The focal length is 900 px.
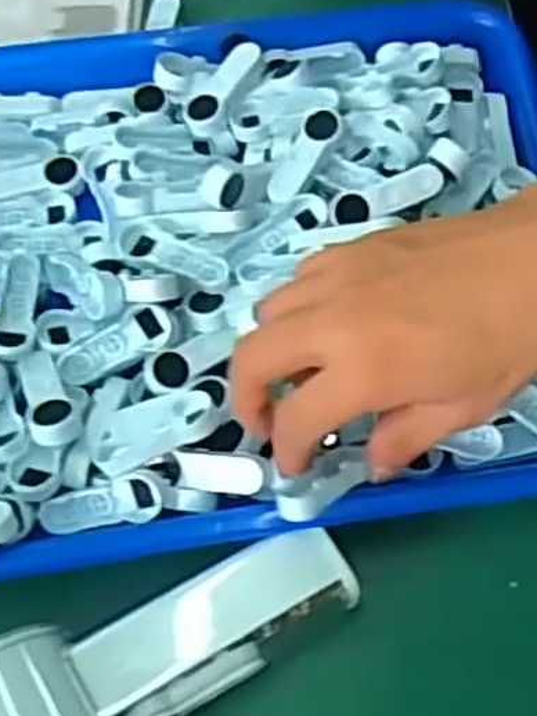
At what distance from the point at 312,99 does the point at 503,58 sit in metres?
0.096

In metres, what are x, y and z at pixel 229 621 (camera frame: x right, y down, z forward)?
(-0.014, 0.094, 0.321)

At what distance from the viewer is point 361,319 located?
29.7 cm

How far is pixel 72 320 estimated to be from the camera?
15.25 inches

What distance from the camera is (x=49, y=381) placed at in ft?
1.202

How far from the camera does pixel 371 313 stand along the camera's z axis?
0.971 ft

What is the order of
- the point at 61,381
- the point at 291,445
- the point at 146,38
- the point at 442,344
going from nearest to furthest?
the point at 442,344, the point at 291,445, the point at 61,381, the point at 146,38

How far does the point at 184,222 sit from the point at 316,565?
160mm

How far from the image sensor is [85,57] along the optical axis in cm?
43.4

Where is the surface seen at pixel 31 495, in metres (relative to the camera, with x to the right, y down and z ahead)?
(-0.090, 0.052, 0.349)

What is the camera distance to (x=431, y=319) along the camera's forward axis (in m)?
0.288

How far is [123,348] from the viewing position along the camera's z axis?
0.374m

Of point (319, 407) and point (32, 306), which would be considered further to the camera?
point (32, 306)

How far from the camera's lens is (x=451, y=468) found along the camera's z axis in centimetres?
35.7

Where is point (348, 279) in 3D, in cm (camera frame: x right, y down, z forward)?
(2.8, -2.7, 31.1)

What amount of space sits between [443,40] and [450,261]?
0.630 feet

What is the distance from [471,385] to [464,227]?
0.055 meters

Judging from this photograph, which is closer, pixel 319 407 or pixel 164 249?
pixel 319 407

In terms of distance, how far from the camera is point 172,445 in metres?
0.348

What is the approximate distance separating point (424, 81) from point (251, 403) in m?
0.183

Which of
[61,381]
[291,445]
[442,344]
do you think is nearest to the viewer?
[442,344]

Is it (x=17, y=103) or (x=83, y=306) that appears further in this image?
(x=17, y=103)

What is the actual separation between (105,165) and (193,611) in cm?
21.2
